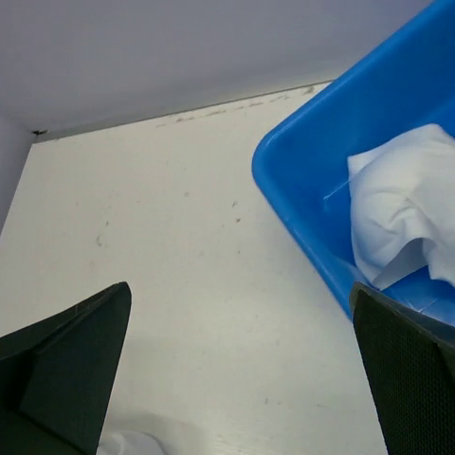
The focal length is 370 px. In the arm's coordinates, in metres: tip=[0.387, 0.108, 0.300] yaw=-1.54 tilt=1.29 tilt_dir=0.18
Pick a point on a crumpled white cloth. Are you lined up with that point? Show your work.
Crumpled white cloth: at (442, 209)
Where the gripper would land if lowered straight down: (367, 341)
Error right in the picture: about 0.089 m
Error up in the picture: about 0.094 m
Picture right, in the arm's axes = (cos(yaw), sin(yaw)) = (cos(-1.54), sin(-1.54)) = (0.031, -1.000)
Picture up, in the arm's axes = (-sin(yaw), cos(yaw)) = (1.000, 0.031)
Move = error right * picture right + error up * picture up = 0.089 * (0.031, -1.000) + 0.094 * (1.000, 0.031) = (0.097, -0.086) m
New position = tip + move = (0.387, 0.108) + (0.097, -0.086) = (0.484, 0.022) m
Length of the move = sqrt(0.097^2 + (-0.086)^2) = 0.130 m
Lined up (within 0.02 m)? 0.130 >= 0.02, so no
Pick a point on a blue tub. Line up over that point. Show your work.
Blue tub: at (309, 218)
Where the gripper would land if lowered straight down: (367, 341)
Error right in the picture: about -0.026 m
Error up in the picture: about 0.110 m
Picture right, in the arm's axes = (cos(yaw), sin(yaw)) = (cos(-1.54), sin(-1.54)) = (0.031, -1.000)
Picture up, in the arm's axes = (-sin(yaw), cos(yaw)) = (1.000, 0.031)
Move = error right * picture right + error up * picture up = -0.026 * (0.031, -1.000) + 0.110 * (1.000, 0.031) = (0.109, 0.029) m
New position = tip + move = (0.387, 0.108) + (0.109, 0.029) = (0.496, 0.137) m
Length of the move = sqrt(0.109^2 + 0.029^2) = 0.113 m
Lined up before moving (within 0.02 m)? 0.113 >= 0.02, so no
